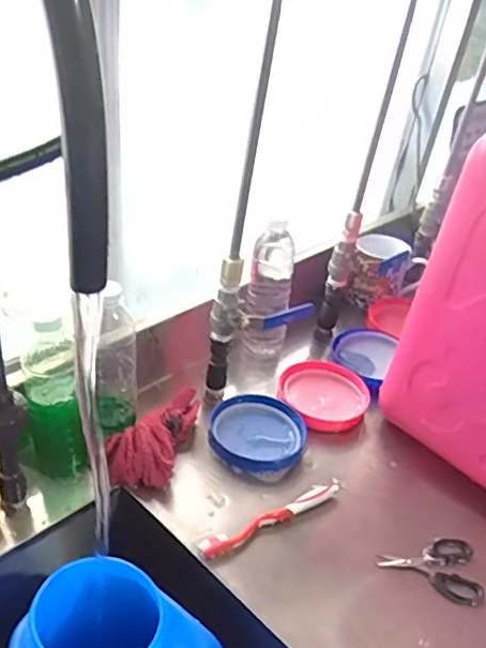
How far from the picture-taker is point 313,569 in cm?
61.2

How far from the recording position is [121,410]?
0.716m

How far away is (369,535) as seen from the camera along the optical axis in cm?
66.7

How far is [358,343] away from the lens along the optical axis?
95.0cm

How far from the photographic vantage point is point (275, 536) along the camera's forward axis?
639 millimetres

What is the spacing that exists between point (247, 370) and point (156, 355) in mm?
178

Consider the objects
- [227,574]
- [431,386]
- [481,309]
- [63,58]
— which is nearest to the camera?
[63,58]

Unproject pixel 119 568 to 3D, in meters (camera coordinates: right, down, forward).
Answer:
(-0.112, 0.222, 0.520)

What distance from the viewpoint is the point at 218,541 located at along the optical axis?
0.615 meters

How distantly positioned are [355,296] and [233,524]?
523mm

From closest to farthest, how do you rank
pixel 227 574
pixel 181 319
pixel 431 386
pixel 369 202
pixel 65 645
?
pixel 65 645
pixel 227 574
pixel 431 386
pixel 181 319
pixel 369 202

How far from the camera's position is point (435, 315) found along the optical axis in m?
0.702

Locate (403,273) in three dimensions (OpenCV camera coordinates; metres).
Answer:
(0.255, -0.075, 1.030)

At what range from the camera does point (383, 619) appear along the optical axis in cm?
57.9

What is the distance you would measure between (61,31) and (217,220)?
29.60 inches

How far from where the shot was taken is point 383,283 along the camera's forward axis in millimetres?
1009

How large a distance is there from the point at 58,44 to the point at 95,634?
448 mm

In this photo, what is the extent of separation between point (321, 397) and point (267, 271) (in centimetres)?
18.9

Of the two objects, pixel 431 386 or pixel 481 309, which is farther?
pixel 431 386

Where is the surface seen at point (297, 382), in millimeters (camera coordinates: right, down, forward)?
(74, 85, 849)

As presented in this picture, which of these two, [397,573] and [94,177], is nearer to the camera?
[94,177]

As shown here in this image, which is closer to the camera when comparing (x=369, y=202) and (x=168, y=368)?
(x=168, y=368)

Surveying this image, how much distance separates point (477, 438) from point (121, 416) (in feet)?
1.346
